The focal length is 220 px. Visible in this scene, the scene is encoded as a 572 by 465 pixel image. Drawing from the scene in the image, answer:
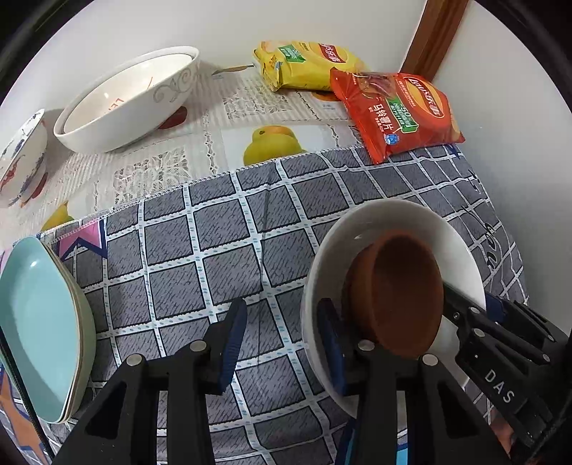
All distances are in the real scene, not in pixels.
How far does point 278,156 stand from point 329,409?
20.1cm

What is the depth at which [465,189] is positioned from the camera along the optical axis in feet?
0.665

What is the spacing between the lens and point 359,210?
0.104m

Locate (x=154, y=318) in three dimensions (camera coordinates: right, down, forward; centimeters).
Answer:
(-8.8, 4.8, 12.7)

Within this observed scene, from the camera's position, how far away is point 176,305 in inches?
5.22

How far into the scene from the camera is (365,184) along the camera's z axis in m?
0.182

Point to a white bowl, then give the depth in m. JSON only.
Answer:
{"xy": [386, 222], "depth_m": 0.113}

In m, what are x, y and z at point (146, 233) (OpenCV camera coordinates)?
(-0.106, -0.012, 0.147)

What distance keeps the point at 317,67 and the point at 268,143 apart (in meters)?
0.143

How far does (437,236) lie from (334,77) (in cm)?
20.0

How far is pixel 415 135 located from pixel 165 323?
277 mm

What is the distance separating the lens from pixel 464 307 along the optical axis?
95 mm

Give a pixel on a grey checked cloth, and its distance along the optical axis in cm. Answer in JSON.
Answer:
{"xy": [222, 229], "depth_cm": 15.4}

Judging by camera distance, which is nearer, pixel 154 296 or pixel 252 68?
pixel 154 296

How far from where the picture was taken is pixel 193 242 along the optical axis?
150 mm

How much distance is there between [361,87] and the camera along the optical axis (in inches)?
6.64

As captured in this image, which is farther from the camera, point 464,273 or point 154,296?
point 154,296

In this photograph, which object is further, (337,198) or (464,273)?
(337,198)

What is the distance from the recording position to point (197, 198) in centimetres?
16.2
